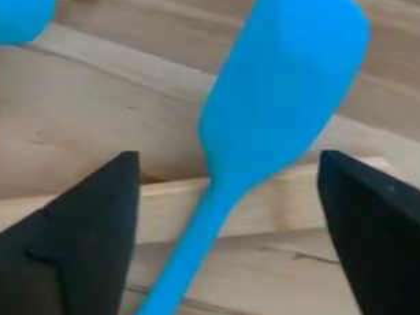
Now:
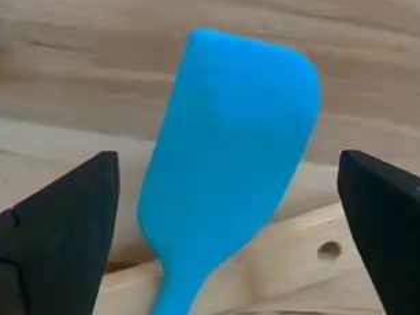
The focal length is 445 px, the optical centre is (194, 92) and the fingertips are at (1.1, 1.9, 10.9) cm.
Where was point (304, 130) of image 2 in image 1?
[348, 74]
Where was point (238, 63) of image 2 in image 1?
[304, 2]
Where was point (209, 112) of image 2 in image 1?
[274, 39]
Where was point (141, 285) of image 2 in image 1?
[188, 193]
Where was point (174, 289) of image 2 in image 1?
[213, 201]
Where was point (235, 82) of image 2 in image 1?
[299, 18]
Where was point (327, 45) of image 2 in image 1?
[376, 15]
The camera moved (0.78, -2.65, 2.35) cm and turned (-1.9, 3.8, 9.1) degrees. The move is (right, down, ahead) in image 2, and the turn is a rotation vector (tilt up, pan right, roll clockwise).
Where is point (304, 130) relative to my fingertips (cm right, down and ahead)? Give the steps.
Same point in image 1: (348, 74)
Lens distortion: small
Corrected for the turn = (348, 74) rotated by (1.9, -3.8, -9.1) degrees = (310, 38)
Disparity in y = 38 - 130 = -92 px
Pixels from centre = 38 - 92 = -54 px
Depth = (focal length · move down - pixels from centre · move ahead) / disparity = (445 · (-2.65) - (-54) · 2.35) / (-92) = (-1179.25 - (-126.9)) / (-92) = -1052.35 / (-92) = 11.4 cm
Right of the camera = (x - centre x) · depth / focal length = (304 - 194) · 11.4 / 445 = 2.8 cm
Down from the camera = (y - centre y) · depth / focal length = (130 - 92) · 11.4 / 445 = 1.0 cm
Offset = (right, down, depth) - fingertips = (2.8, 1.0, 11.4) - (1.1, 1.9, 10.9) = (1.7, -0.9, 0.5) cm
Is that point where the fingertips would close? maybe
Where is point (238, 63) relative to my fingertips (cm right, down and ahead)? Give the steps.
Same point in image 1: (304, 2)
Lens distortion: small
Corrected for the turn = (304, 2) rotated by (1.9, -3.8, -9.1) degrees = (257, -26)
Disparity in y = -26 - 63 = -89 px
Pixels from centre = -26 - 92 = -118 px
Depth = (focal length · move down - pixels from centre · move ahead) / disparity = (445 · (-2.65) - (-118) · 2.35) / (-89) = (-1179.25 - (-277.3)) / (-89) = -901.95 / (-89) = 10.1 cm
Right of the camera = (x - centre x) · depth / focal length = (238 - 194) · 10.1 / 445 = 1.0 cm
Down from the camera = (y - centre y) · depth / focal length = (63 - 92) · 10.1 / 445 = -0.7 cm
Offset = (right, down, depth) - fingertips = (1.0, -0.7, 10.1) - (1.1, 1.9, 10.9) = (-0.1, -2.6, -0.8) cm
Is that point where the fingertips would close? no
